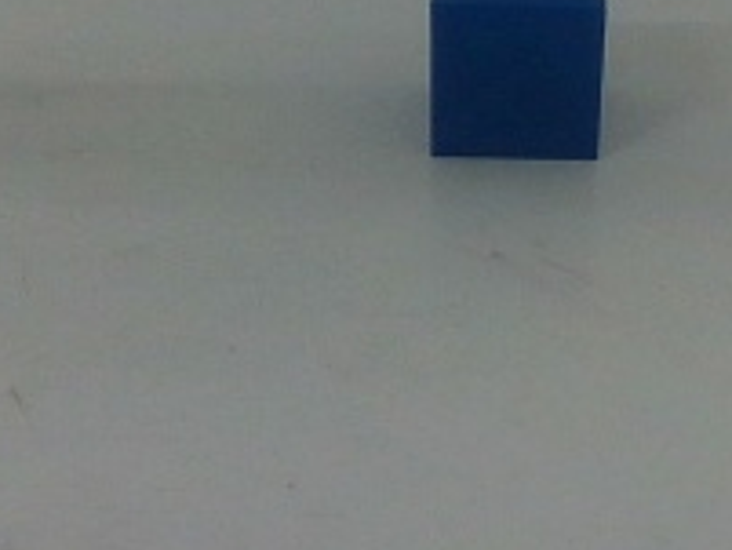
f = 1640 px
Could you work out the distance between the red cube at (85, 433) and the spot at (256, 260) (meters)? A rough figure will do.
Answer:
I'd need a view that shows the red cube, and this one doesn't.
Straight-line distance, the spot at (202, 132) to the spot at (49, 340) (meters)? A rough figure will do.
Answer:
Looks like 0.12 m.
Give the pixel coordinates of the blue cube.
Answer:
(522, 41)
Which is nearer to the camera, would you say: the spot at (162, 45) or the spot at (41, 384)?
Answer:
The spot at (41, 384), it seems.
